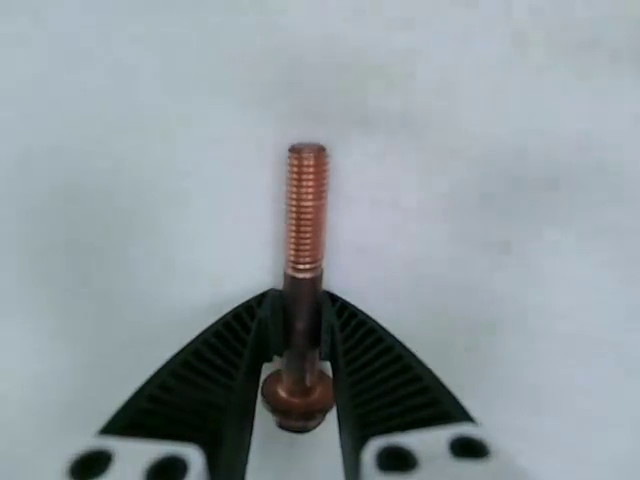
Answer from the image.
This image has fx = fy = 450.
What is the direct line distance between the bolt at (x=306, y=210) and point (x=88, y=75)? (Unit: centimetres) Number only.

6.2

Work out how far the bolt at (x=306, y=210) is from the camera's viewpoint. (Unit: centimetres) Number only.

11.1

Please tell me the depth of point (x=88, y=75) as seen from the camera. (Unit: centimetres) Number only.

11.0

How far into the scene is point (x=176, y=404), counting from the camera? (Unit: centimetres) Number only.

8.8

